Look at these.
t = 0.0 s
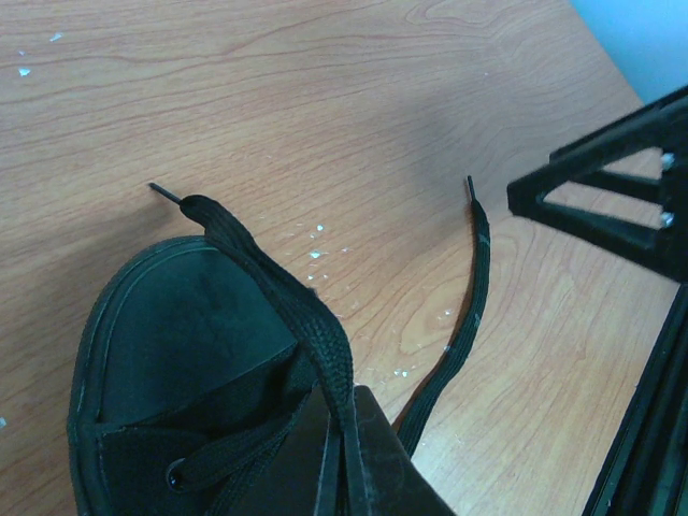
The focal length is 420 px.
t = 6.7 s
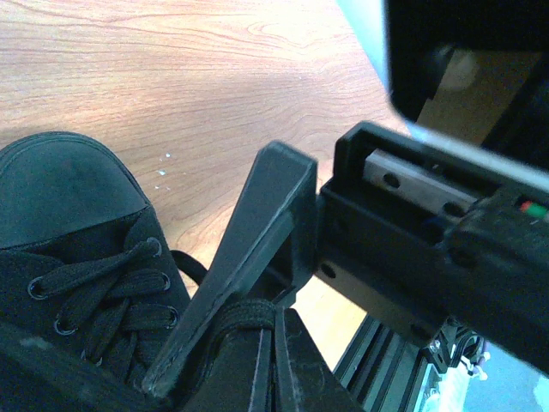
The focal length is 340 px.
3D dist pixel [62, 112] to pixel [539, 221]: 23 centimeters.
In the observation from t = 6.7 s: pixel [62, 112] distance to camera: 20 centimeters.
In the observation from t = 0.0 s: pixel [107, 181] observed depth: 17 centimeters.
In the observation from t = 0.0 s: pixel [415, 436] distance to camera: 19 centimeters.
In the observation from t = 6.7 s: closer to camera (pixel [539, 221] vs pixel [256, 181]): Pixel [539, 221].
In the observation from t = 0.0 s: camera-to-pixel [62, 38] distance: 19 centimeters.
